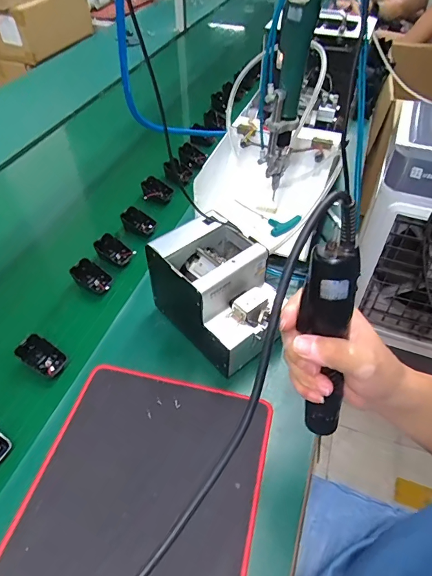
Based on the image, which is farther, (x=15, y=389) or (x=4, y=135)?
(x=15, y=389)

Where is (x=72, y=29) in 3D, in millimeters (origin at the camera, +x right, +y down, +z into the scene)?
(-578, -1042, 1579)

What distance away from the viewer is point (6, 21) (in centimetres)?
145.3

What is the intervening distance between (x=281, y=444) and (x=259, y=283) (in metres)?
0.226

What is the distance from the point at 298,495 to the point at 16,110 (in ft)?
3.383

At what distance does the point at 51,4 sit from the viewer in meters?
1.468

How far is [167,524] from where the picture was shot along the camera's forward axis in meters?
0.485

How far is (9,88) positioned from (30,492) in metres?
0.906

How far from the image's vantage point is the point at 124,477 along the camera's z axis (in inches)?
19.58

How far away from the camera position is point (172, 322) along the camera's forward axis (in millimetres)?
631

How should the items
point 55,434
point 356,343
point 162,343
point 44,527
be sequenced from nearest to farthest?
point 356,343 → point 44,527 → point 55,434 → point 162,343

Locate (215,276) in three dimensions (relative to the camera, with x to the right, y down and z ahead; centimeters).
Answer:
(0.0, -1.6, 54.0)

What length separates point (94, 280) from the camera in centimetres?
69.4

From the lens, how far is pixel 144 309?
665 millimetres

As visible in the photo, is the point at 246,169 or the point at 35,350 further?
the point at 246,169

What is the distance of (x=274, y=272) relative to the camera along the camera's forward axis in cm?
69.3

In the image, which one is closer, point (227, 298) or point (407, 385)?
point (407, 385)

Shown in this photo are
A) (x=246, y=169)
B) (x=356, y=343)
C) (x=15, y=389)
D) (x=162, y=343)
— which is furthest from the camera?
(x=15, y=389)

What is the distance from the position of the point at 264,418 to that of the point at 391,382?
0.228m

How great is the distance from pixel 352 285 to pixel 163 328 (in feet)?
1.265

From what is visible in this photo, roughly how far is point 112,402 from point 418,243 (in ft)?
2.209

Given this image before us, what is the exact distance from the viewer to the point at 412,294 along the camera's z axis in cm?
91.2

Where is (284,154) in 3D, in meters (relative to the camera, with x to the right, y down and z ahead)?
(0.111, -0.218, 0.638)
